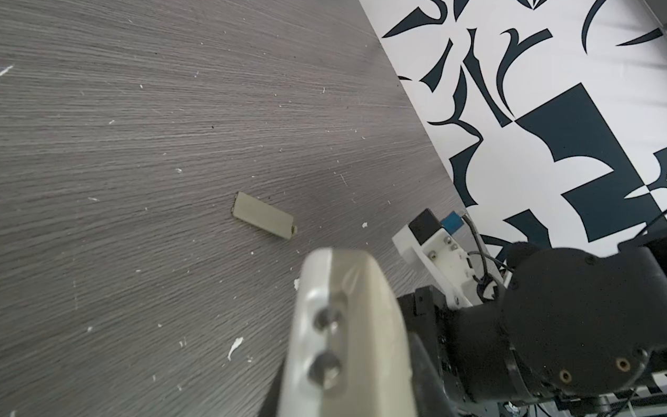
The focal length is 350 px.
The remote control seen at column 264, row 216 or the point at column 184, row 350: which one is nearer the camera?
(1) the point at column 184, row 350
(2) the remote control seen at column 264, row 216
1

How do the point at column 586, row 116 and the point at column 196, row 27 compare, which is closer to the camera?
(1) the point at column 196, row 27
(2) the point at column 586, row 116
1

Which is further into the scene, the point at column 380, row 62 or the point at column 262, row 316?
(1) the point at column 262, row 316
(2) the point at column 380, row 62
2

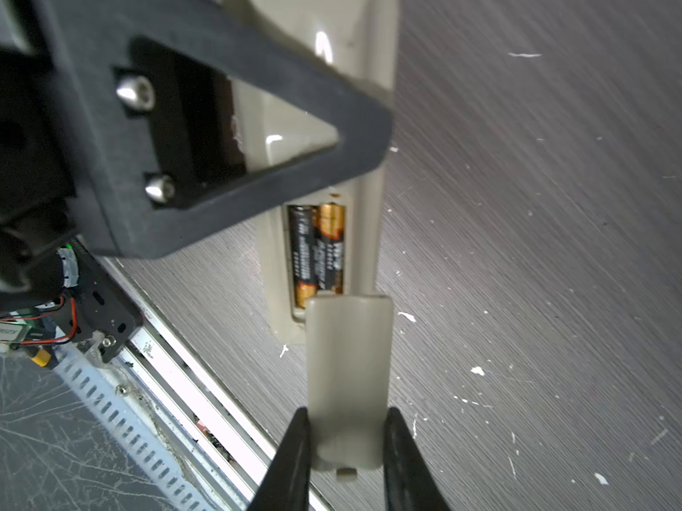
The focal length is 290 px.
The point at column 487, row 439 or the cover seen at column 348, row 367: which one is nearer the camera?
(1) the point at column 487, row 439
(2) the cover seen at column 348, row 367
2

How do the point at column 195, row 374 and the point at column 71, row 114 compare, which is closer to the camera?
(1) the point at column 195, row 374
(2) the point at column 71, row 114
2

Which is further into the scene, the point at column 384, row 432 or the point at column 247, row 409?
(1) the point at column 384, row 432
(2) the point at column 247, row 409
2

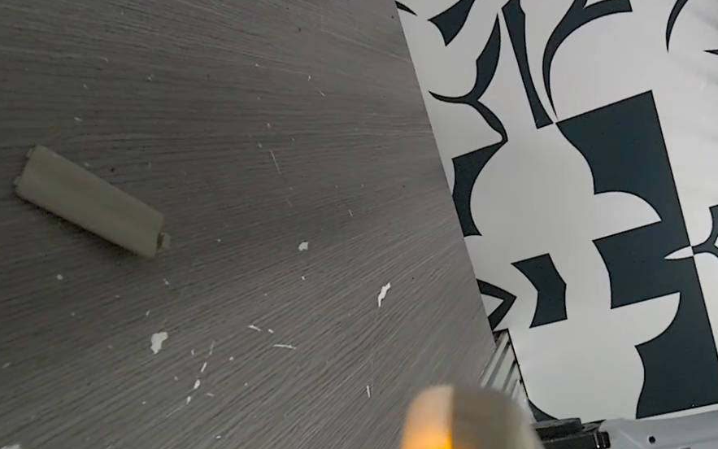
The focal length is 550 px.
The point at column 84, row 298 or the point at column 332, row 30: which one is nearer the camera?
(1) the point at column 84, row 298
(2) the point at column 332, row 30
1

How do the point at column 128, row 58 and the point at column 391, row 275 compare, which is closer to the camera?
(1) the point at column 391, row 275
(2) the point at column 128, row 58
2

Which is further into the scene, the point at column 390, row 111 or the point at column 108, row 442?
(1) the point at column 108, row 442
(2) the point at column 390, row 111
2

